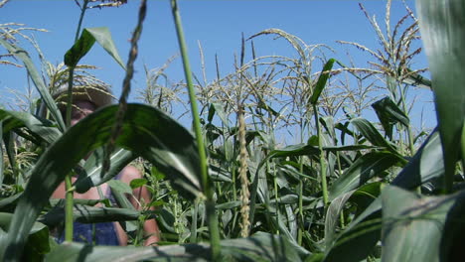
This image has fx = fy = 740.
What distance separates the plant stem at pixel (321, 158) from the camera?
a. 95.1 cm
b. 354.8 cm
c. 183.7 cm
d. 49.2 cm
b
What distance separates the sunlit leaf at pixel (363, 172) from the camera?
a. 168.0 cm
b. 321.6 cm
b
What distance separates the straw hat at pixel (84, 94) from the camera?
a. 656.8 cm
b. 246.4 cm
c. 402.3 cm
c
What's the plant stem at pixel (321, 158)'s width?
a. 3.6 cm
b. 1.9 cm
b
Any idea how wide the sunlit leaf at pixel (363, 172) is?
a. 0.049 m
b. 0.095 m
b
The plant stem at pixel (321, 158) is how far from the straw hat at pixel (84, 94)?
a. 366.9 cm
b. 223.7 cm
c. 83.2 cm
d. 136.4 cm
d
